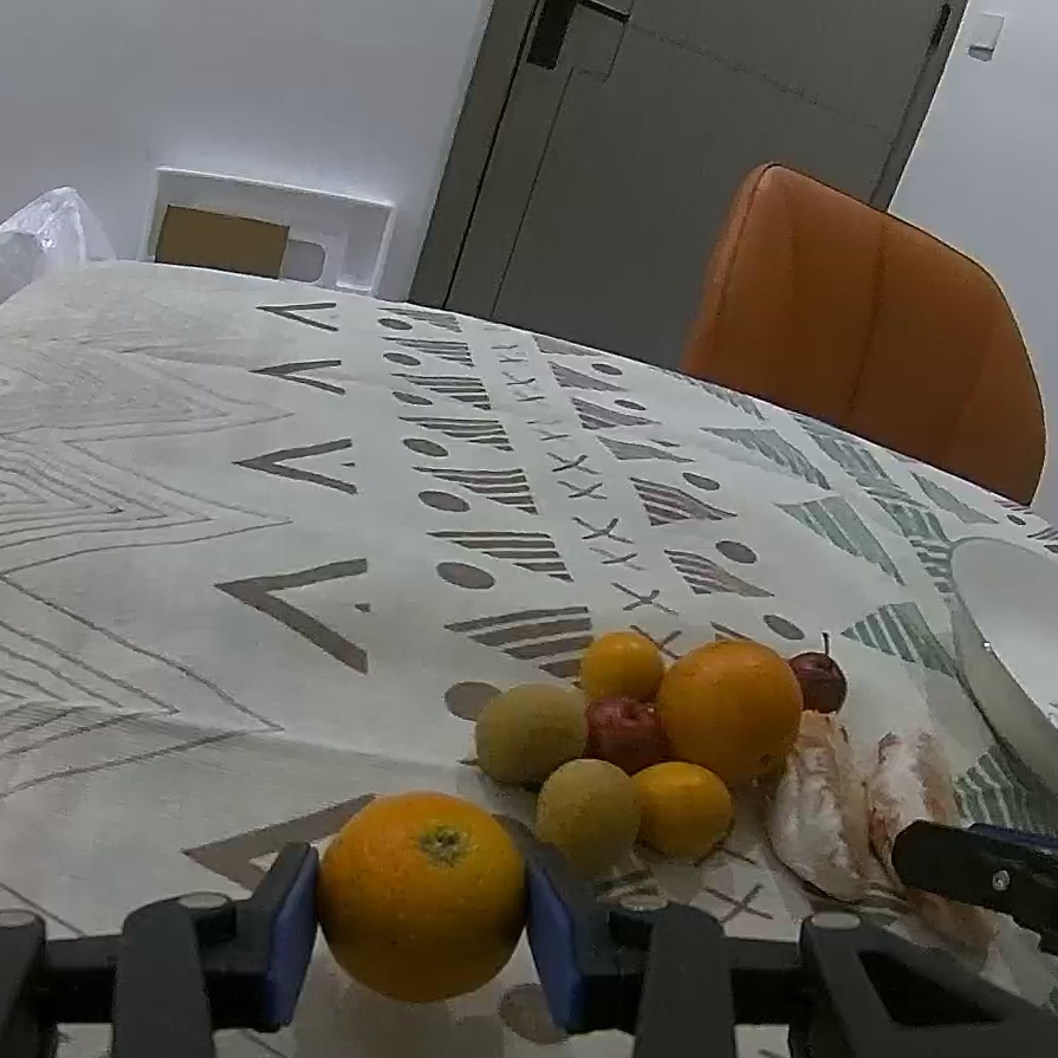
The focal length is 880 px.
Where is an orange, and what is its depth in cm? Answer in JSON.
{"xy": [420, 882], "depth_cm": 12.7}
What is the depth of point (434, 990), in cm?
13.1
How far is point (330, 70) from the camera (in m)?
1.34
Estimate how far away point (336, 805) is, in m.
0.20
